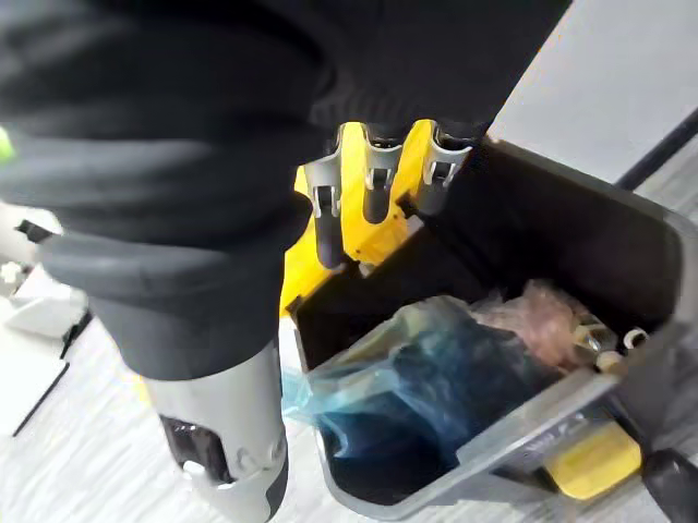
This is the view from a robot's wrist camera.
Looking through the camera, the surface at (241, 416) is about 2.6 inches away.
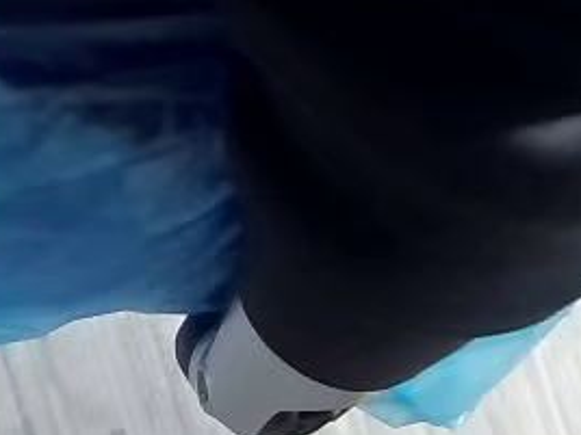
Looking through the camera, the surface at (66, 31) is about 3.5 inches away.
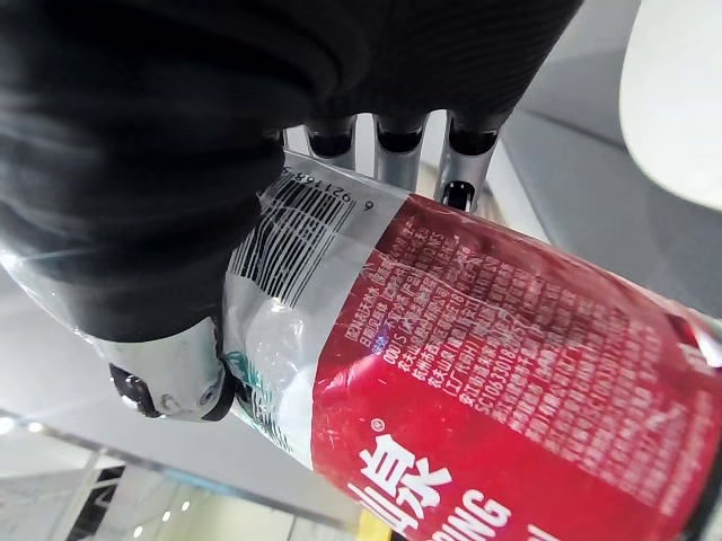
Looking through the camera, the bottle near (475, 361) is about 2.7 inches away.
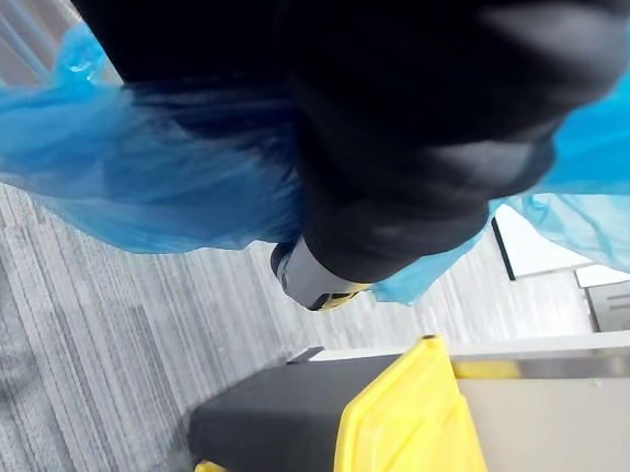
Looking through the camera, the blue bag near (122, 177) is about 5.0 inches away.
